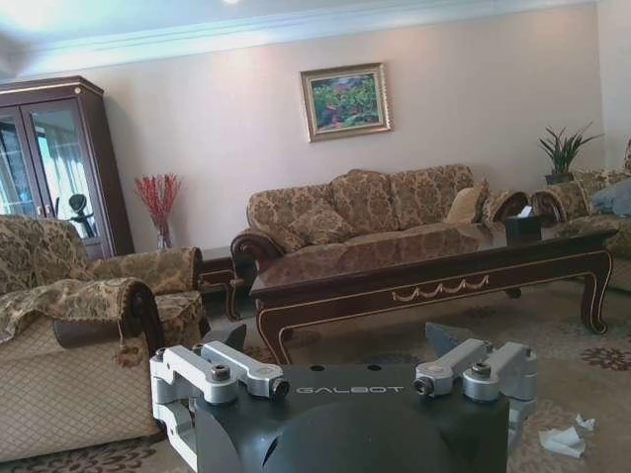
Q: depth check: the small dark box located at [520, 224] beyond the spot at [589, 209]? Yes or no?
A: No
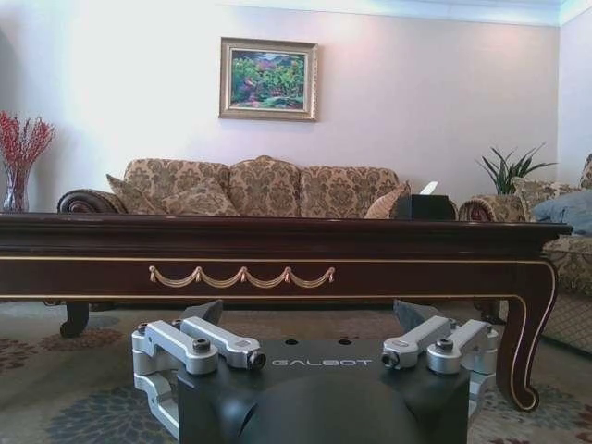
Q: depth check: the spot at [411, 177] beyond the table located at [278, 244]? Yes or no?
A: Yes
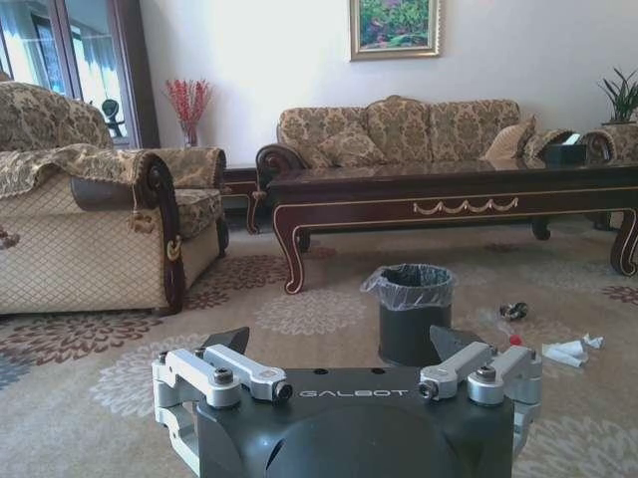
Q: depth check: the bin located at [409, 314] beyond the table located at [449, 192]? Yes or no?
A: No
